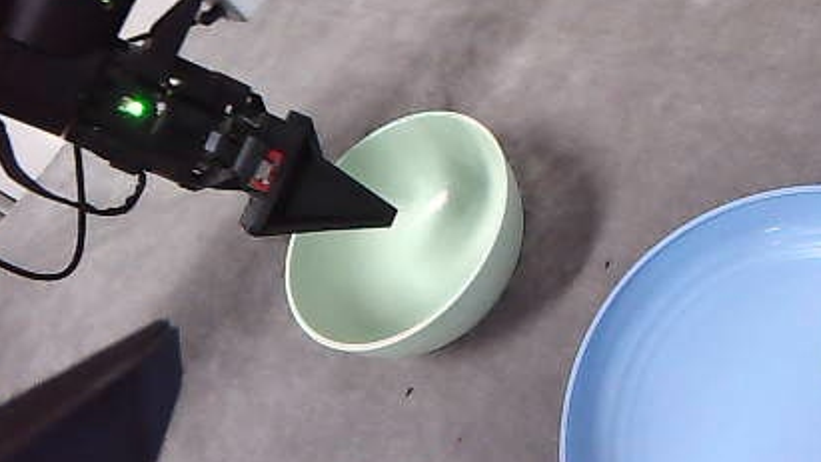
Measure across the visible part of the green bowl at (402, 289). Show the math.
True span ≈ 13.3 cm
Edges: (346, 351), (480, 124)
Apparent span = √((480 - 346)² + (351 - 124)²) = 264 px
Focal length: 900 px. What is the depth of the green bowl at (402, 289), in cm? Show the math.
Distance = focal length · true span / apparent span = 900 · 13.3 / 264 = 45.3 cm
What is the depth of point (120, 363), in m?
0.107
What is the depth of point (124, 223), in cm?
67.5
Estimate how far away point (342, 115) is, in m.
0.617
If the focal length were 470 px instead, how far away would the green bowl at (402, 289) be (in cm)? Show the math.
Distance = focal length · true span / apparent span = 470 · 13.3 / 264 = 23.7 cm
